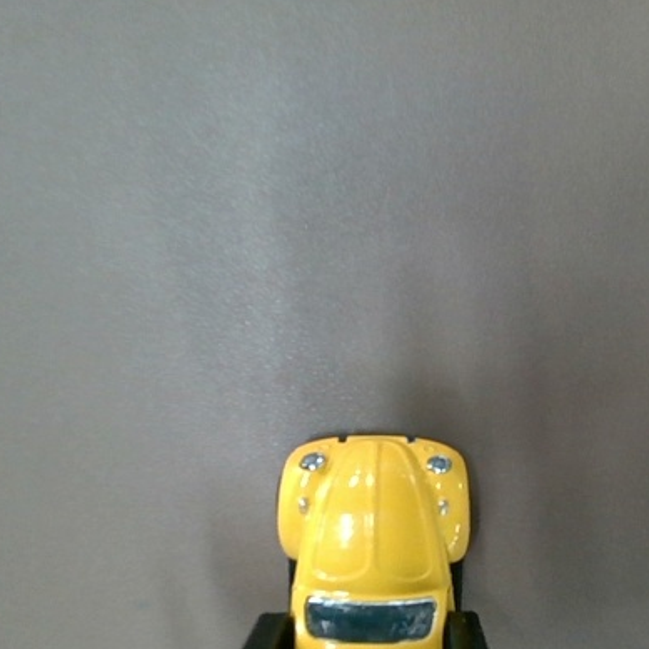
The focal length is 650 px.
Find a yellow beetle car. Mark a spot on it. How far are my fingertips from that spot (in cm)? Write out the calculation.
Where the fingertips would meet: pixel (370, 647), depth ≈ 16.4 cm
Yellow beetle car: pixel (374, 504), depth ≈ 14.7 cm
Ahead = object depth - fingertip depth = 14.7 - 16.4 = -1.7 cm
Right of the fingertips ≈ 0.2 cm
Down from the fingertips ≈ -3.9 cm
Distance = √(ahead² + right² + down²) = √((-1.7)² + 0.2² + (-3.9)²) = 4.3 cm
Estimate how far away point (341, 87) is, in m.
0.158
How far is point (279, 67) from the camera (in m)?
0.158
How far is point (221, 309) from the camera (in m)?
0.165
